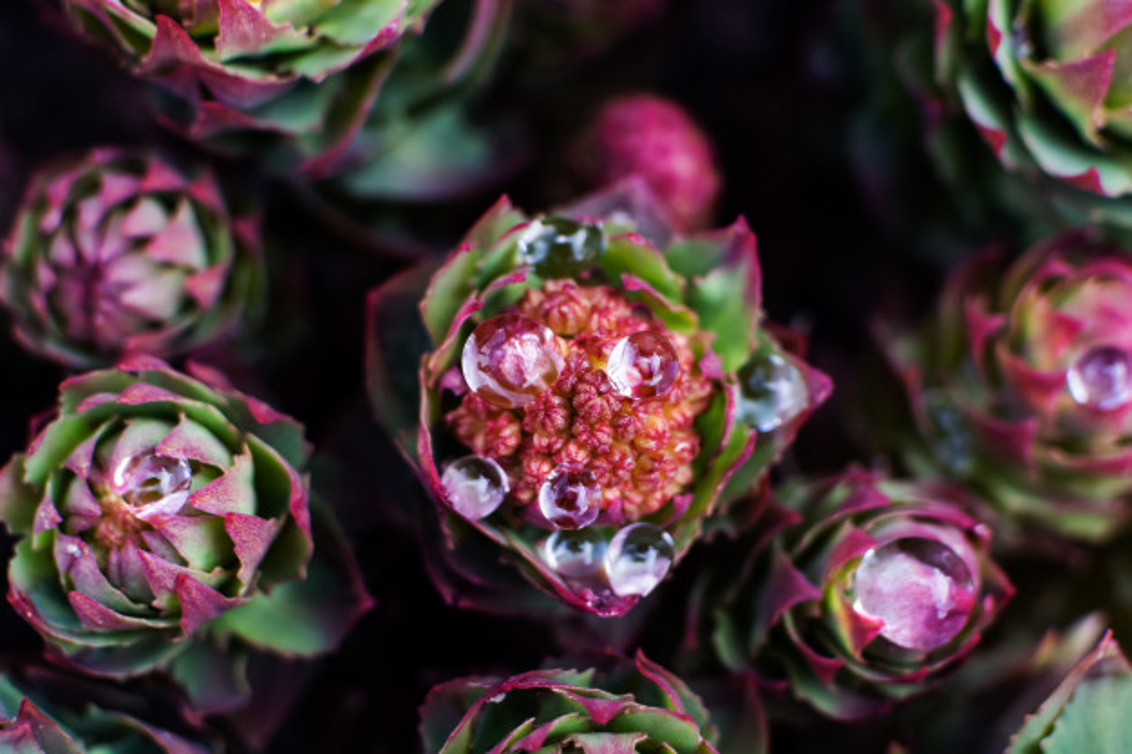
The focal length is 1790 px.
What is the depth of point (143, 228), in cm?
9.3
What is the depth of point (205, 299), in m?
0.09
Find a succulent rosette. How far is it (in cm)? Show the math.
Pixel: (584, 395)
Edges: (371, 398), (827, 384)
Span in pixels = sqrt((827 - 371)**2 + (398 - 384)**2) = 456 px
True span ~ 2.2 cm
Distance from the camera = focal length * true span / span in pixels = 1790 * 2.2 / 456 = 8.6 cm
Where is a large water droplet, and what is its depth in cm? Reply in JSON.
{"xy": [915, 592], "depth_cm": 8.6}
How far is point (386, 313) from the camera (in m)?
0.09
